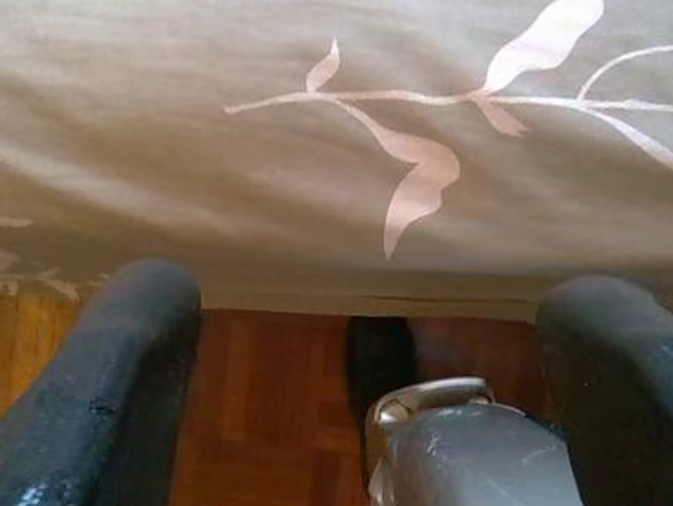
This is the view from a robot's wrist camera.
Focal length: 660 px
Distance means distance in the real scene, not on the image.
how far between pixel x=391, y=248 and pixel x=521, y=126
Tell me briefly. ~7.2 cm
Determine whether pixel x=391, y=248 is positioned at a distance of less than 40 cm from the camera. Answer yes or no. Yes.
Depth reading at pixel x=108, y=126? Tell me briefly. 26.1 cm.
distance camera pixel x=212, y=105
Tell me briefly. Around 25.7 cm.
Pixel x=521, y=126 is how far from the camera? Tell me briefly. 25.4 cm.
